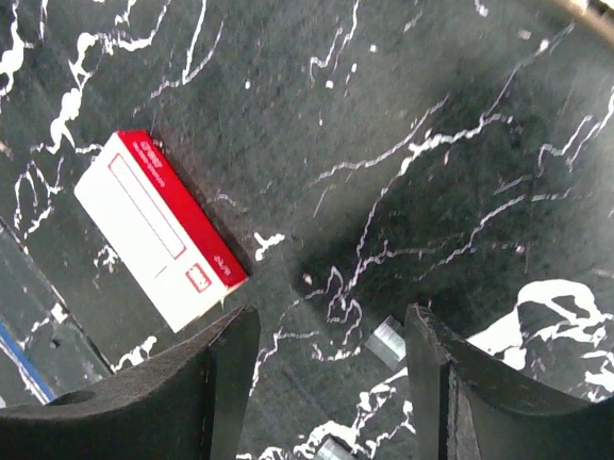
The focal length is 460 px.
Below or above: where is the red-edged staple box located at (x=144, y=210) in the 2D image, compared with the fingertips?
above
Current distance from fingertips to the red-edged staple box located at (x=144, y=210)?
roughly 3.1 inches
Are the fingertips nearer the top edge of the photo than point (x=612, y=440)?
yes
